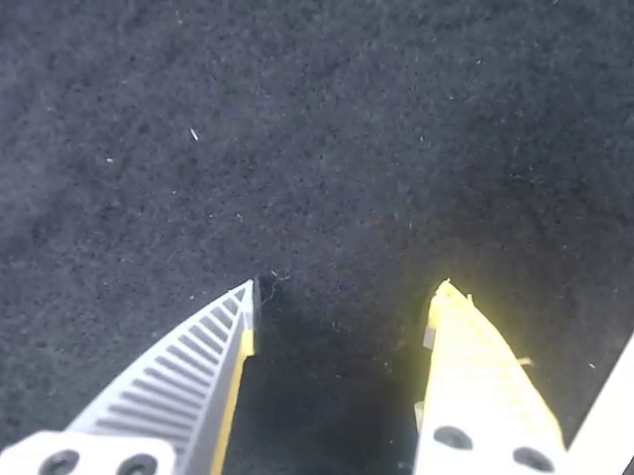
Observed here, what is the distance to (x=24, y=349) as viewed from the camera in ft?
0.401

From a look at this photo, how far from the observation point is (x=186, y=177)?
12.0cm

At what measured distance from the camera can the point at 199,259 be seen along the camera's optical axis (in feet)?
0.405

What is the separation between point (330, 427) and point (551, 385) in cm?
6.9

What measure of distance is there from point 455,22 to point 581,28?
1.47 inches

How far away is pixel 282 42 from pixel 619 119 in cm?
10.0

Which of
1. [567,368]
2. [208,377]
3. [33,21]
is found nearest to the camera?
[208,377]

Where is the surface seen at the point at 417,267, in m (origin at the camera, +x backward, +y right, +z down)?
(-0.130, 0.029, 0.009)

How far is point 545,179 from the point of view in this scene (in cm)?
13.1

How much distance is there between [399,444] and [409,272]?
0.175ft

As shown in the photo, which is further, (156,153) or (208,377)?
(156,153)

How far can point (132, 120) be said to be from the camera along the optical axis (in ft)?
0.384

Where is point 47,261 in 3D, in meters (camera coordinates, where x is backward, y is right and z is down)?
(-0.120, -0.072, 0.007)

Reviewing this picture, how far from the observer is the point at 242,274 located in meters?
0.125

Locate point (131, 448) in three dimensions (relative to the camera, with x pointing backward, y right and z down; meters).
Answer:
(-0.067, -0.028, 0.032)

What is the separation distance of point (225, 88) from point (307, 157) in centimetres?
2.8

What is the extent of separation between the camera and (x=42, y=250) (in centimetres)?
12.0

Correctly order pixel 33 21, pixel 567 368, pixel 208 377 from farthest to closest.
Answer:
pixel 567 368 > pixel 33 21 > pixel 208 377

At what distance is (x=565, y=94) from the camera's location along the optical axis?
128mm

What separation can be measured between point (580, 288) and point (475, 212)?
0.041m

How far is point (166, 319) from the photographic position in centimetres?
12.5

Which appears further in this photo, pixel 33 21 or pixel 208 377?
pixel 33 21
